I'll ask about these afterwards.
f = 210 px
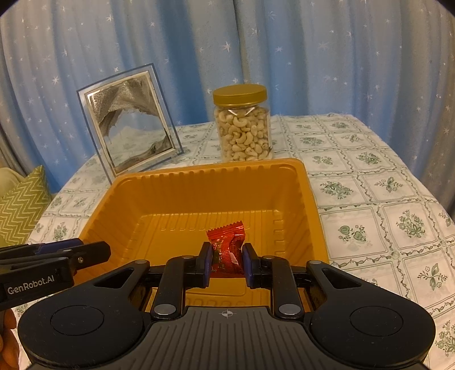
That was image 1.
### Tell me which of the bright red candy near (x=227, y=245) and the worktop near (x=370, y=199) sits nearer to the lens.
bright red candy

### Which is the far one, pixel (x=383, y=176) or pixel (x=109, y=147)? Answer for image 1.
pixel (x=109, y=147)

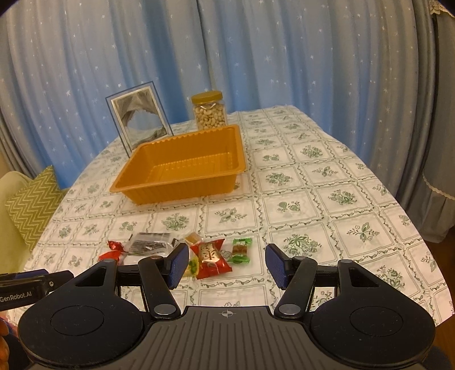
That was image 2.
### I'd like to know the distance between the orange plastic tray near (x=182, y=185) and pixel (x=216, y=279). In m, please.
0.184

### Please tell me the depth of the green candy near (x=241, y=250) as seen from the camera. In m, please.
0.278

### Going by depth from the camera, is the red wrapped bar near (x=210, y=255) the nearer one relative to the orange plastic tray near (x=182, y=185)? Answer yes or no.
yes

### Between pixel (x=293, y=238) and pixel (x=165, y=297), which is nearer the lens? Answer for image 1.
pixel (x=165, y=297)

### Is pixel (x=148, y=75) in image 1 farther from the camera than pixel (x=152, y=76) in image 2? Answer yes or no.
no

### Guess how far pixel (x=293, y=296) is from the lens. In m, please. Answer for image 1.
0.063

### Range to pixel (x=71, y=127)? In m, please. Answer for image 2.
0.844

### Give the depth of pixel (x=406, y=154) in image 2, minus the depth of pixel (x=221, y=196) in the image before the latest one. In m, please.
0.636

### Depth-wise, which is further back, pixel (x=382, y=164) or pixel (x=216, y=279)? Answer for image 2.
pixel (x=382, y=164)

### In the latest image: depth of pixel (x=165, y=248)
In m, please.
0.294

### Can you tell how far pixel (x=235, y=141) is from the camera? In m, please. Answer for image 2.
0.444

